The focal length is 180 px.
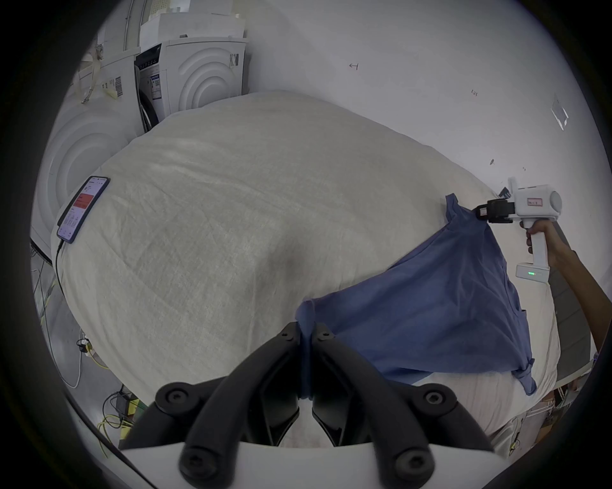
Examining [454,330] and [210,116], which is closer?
[454,330]

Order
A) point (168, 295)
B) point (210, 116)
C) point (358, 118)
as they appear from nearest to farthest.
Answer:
point (168, 295)
point (210, 116)
point (358, 118)

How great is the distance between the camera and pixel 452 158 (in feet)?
2.486

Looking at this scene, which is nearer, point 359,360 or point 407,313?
point 359,360

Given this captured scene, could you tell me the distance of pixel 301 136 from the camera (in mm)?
394

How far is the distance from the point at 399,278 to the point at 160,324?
29.0 cm

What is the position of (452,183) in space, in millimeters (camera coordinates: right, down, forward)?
(542, -229, 502)

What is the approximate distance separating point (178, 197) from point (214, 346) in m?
0.220

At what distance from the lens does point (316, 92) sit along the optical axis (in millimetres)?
788

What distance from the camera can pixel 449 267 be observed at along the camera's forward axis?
246mm

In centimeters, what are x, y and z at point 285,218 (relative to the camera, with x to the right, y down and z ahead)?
(-2.9, -3.7, 24.4)

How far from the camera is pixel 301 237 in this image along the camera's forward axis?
9.11 inches

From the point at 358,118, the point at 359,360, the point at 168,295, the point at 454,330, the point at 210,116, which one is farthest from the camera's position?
the point at 358,118

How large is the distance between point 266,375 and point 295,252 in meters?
0.166

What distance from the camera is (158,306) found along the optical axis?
0.481 feet

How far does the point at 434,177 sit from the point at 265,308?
0.611 m

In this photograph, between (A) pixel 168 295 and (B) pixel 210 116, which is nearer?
(A) pixel 168 295

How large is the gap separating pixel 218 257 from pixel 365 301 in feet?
0.580

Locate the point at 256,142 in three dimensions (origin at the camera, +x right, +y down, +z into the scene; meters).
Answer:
(-0.108, -0.223, 0.345)

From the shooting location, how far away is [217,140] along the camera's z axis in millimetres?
329

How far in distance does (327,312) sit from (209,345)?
126 millimetres

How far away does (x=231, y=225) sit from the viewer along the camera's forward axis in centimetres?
22.1

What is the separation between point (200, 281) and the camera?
175 mm
